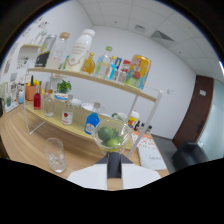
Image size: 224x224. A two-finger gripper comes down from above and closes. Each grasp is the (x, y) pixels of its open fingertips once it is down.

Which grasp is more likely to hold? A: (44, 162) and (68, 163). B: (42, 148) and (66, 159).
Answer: B

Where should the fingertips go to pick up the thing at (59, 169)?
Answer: [[42, 152], [67, 150]]

